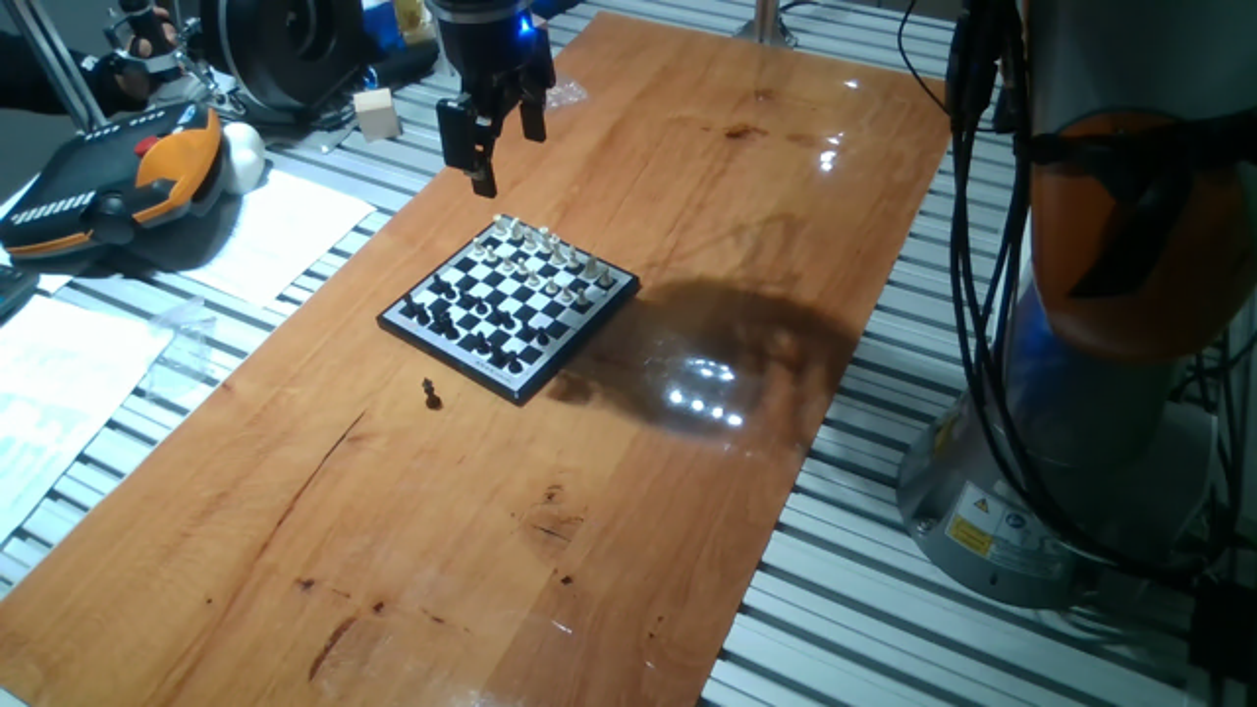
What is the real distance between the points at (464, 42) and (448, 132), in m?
0.073
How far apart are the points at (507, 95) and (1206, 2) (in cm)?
50.3
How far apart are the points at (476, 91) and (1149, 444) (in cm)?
58.2
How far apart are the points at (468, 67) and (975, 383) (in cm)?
47.5
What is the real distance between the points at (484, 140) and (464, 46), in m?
0.082
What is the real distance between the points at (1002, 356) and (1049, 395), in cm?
4.6
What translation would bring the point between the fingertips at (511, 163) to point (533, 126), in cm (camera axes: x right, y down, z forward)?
1.9, -3.8, 1.4
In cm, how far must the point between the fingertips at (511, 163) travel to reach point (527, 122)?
4.6
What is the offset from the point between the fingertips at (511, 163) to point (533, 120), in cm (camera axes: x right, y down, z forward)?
1.9, -4.3, 0.9
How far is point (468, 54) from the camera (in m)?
0.717
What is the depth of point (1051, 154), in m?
0.501
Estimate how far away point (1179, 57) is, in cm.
44.8
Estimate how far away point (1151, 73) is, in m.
0.455
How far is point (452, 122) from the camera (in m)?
0.733
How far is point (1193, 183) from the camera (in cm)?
46.3
